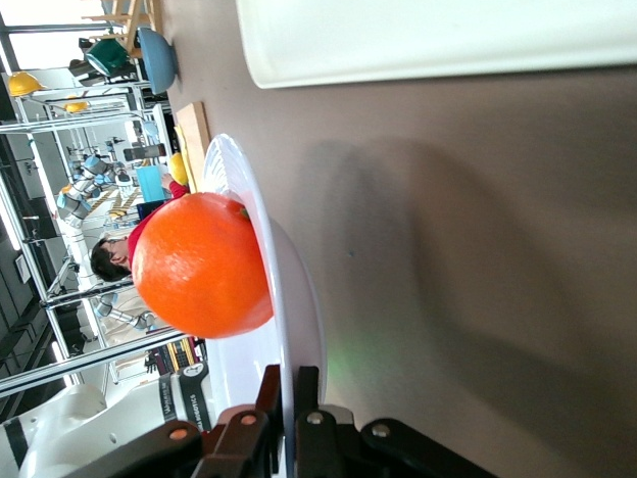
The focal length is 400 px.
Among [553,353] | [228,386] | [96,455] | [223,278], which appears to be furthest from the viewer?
[96,455]

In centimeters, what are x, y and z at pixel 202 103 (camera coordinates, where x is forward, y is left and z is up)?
(66.4, 19.5, 22.8)

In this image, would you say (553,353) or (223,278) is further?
(223,278)

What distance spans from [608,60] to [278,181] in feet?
0.996

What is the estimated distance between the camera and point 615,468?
0.123m

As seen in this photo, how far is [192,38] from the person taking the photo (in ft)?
2.004

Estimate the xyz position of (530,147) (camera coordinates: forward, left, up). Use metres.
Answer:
(0.124, -0.067, 0.029)

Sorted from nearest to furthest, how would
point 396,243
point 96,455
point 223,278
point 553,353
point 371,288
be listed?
point 553,353, point 223,278, point 396,243, point 371,288, point 96,455

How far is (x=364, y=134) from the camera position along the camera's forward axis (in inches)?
8.41

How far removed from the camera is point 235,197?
209 mm

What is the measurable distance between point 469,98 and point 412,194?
0.055 m

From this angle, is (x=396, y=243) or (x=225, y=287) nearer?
(x=225, y=287)

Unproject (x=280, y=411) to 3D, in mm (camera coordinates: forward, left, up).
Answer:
(134, 13, -59)

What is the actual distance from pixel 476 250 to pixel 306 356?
79mm

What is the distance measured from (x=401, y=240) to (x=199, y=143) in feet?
1.878

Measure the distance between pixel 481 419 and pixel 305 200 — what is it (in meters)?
0.199

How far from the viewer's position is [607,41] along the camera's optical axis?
0.304 feet

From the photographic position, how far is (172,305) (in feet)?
0.568

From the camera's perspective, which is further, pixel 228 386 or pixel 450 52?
pixel 228 386

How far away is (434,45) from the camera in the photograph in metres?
0.146

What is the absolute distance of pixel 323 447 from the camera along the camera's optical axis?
0.098 meters

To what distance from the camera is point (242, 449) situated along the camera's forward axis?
0.330ft

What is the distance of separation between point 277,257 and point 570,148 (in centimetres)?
9.7
